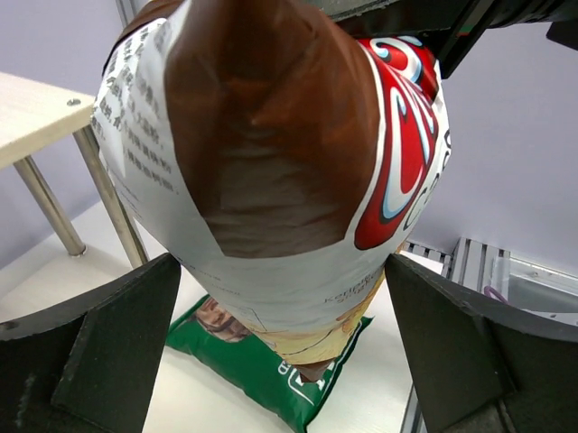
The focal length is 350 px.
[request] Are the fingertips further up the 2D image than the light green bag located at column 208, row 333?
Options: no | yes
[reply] yes
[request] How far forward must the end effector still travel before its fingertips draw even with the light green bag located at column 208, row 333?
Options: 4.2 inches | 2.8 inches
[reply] 4.2 inches
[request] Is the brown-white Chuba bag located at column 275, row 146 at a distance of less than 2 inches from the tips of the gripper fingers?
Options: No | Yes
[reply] No
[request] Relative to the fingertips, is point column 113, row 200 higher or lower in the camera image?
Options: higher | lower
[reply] higher
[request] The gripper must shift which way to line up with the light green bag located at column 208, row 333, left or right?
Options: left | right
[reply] left
